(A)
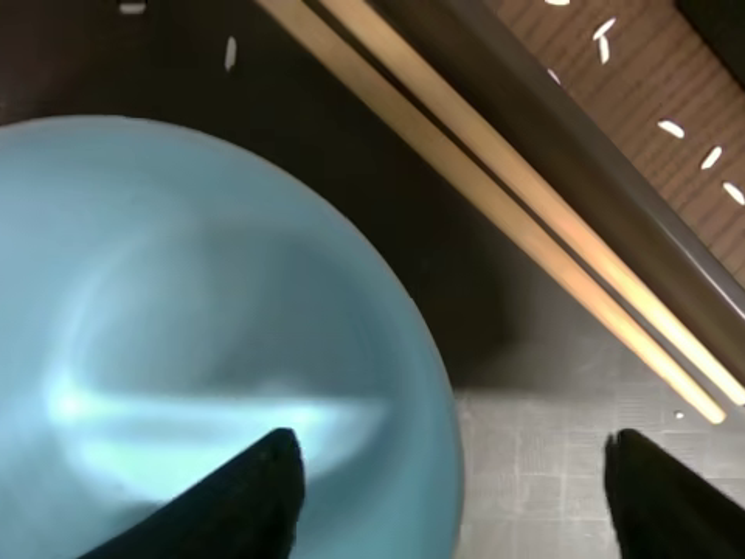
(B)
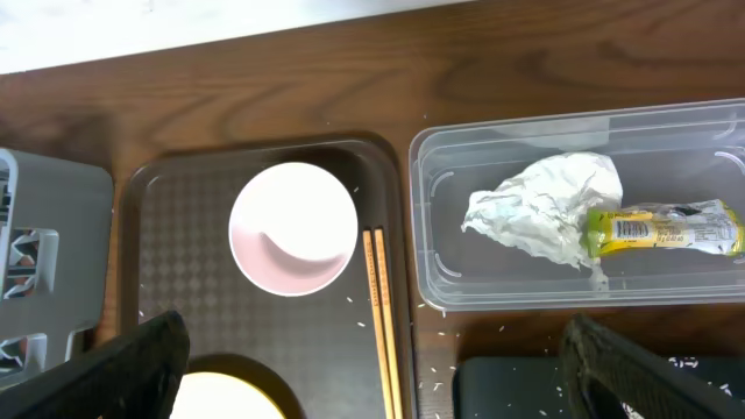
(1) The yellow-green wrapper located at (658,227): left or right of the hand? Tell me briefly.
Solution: right
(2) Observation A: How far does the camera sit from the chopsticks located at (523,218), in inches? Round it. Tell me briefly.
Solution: Roughly 5 inches from the viewpoint.
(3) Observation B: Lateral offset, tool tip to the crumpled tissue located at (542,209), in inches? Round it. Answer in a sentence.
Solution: It's 6 inches right.
